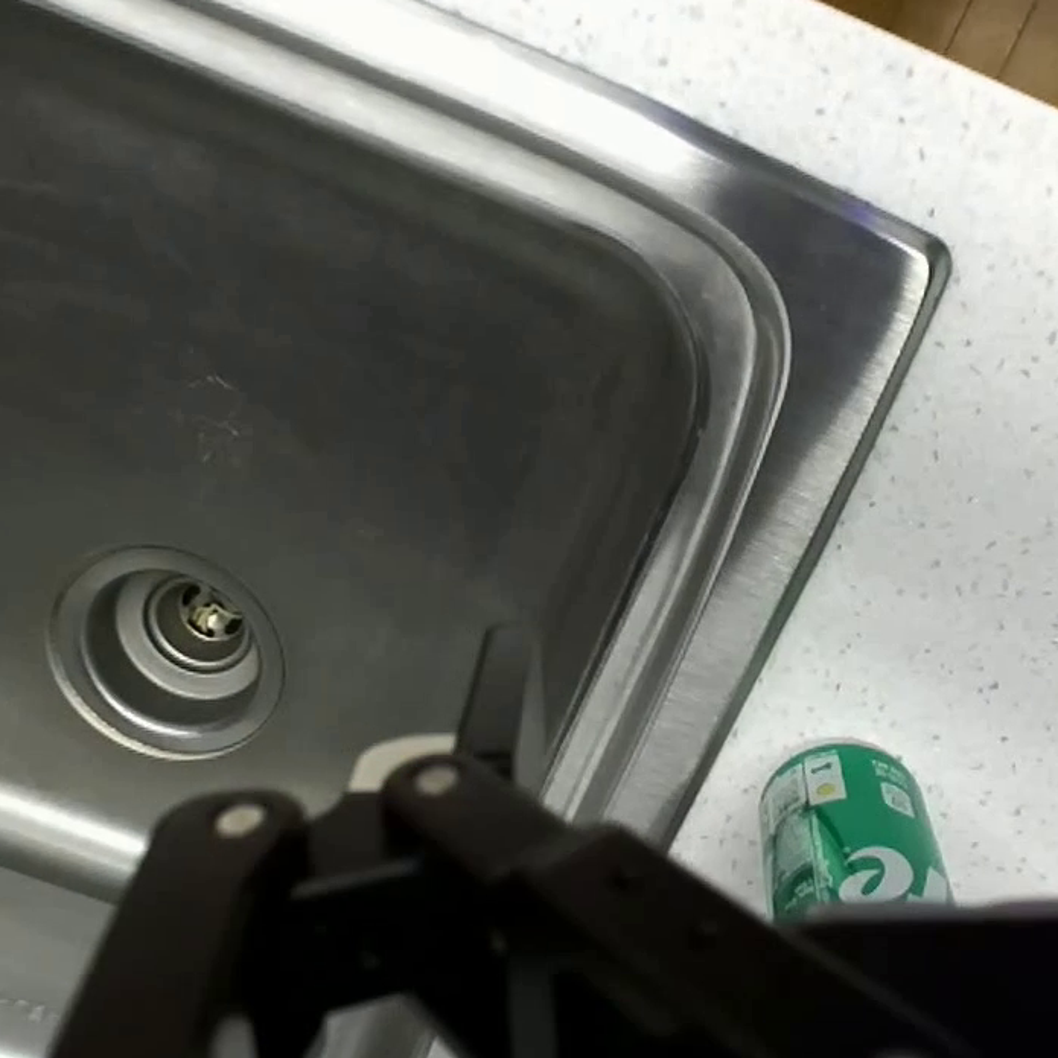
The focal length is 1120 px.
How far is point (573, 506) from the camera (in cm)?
48.4
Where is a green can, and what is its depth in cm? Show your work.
Pixel: (845, 824)
Endpoints: (763, 834), (927, 817)
Size in the image = √((927 - 763)² + (834 - 817)²) = 165 px
Physical size ≈ 5.5 cm
Distance = focal length · physical size / size in the image = 1120 · 5.5 / 165 = 37.3 cm
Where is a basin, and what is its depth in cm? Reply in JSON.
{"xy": [244, 344], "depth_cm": 46.6}
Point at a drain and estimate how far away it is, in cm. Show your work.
Pixel: (163, 637)
Endpoints: (75, 579), (258, 728)
Size in the image = √((258 - 75)² + (728 - 579)²) = 236 px
Physical size ≈ 10.9 cm
Distance = focal length · physical size / size in the image = 1120 · 10.9 / 236 = 51.7 cm
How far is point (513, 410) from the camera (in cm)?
47.0
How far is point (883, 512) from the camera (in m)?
0.366
